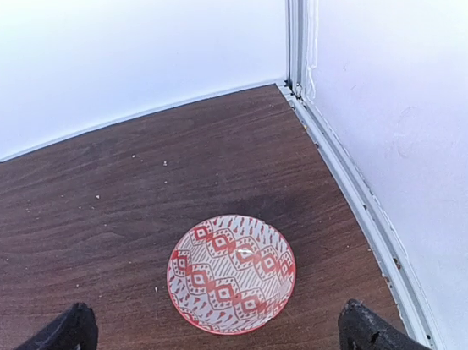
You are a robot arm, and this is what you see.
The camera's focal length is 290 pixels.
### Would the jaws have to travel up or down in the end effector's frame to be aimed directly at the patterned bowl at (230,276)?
down

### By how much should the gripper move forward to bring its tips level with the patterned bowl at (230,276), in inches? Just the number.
6.1

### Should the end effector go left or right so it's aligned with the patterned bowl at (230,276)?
right

